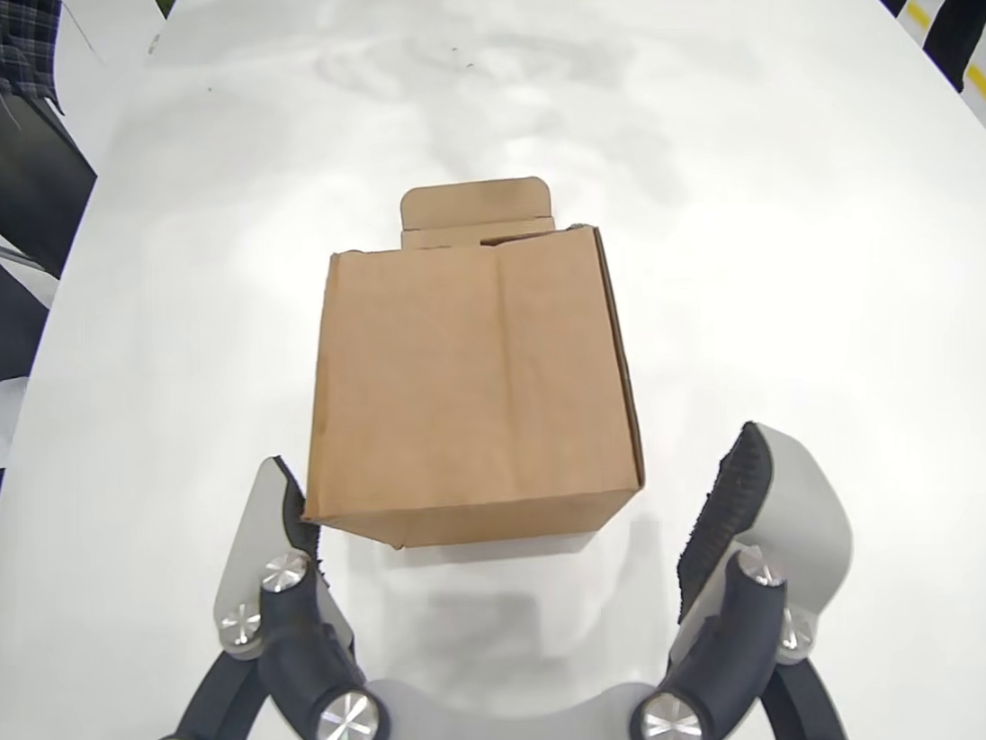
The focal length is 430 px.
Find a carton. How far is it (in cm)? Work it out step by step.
Position in the image: (473, 379)
Edges: (316, 375), (623, 351)
Size in pixels = sqrt((623 - 316)^2 + (375 - 351)^2) = 308 px
Physical size ≈ 7.8 cm
Distance = focal length * physical size / size in pixels = 430 * 7.8 / 308 = 10.9 cm
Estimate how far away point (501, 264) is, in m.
0.113
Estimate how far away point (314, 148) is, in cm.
26.0
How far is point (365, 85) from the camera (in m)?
0.279
